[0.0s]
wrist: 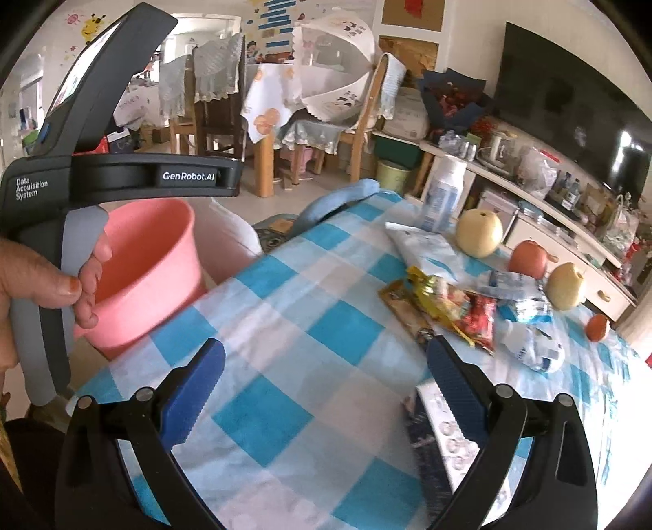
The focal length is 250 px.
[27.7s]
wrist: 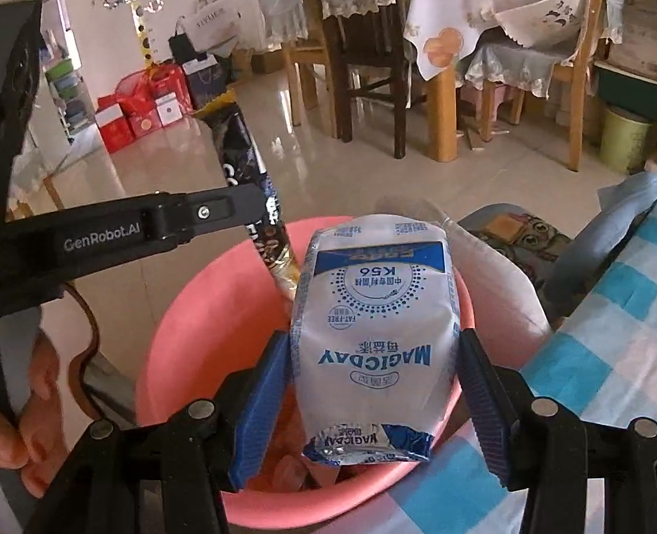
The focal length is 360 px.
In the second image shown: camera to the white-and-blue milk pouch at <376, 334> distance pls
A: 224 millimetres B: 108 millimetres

B

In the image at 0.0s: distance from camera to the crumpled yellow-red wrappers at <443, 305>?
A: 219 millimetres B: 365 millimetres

A

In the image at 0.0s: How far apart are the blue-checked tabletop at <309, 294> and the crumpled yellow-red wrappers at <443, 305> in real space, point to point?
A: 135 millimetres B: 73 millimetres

A

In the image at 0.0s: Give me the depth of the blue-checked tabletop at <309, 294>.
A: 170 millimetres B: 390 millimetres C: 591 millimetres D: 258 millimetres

D

